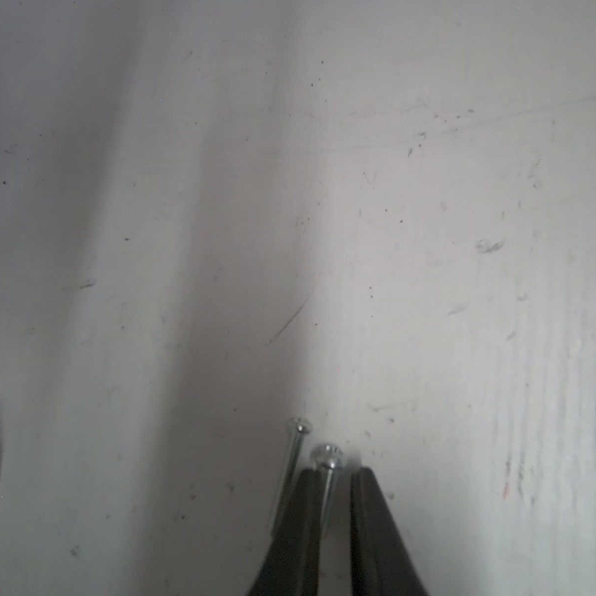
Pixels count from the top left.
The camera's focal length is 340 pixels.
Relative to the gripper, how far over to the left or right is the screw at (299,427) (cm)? Just about 1.2 centimeters to the left.
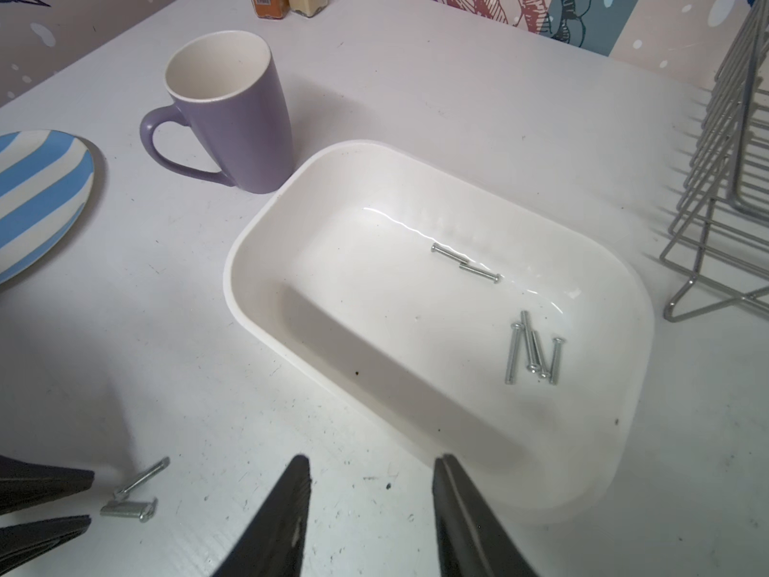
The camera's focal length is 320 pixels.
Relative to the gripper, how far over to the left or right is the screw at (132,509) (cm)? Just about 15.4 centimeters to the left.
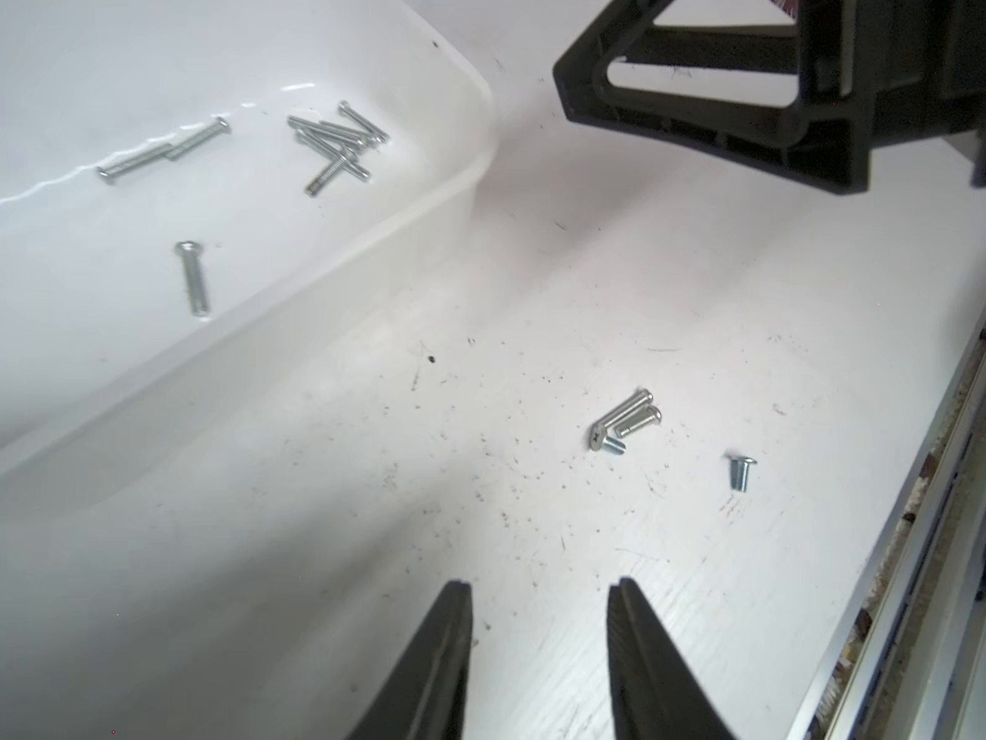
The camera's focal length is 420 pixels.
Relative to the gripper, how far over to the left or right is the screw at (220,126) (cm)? Just about 16.8 centimeters to the left.
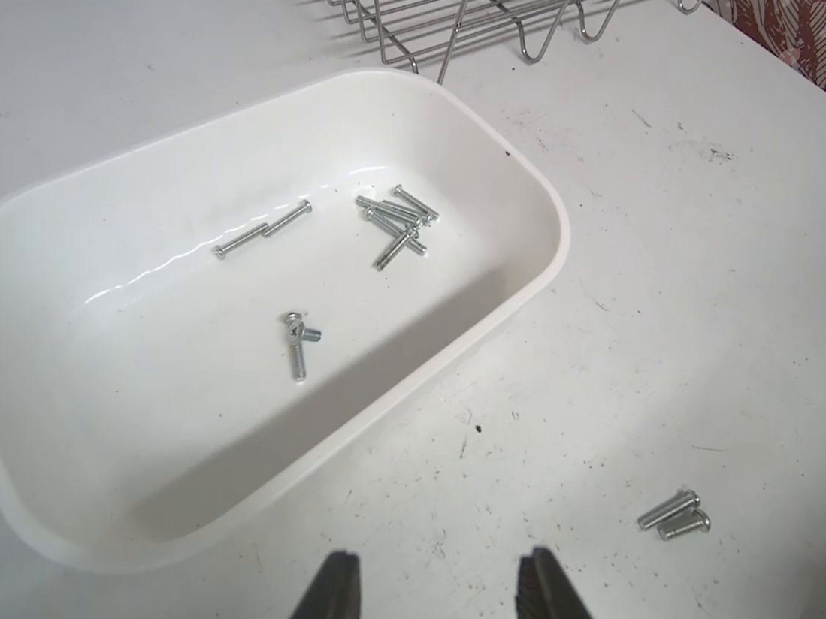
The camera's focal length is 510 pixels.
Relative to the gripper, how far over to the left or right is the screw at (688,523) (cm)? Just about 11.9 centimeters to the right.
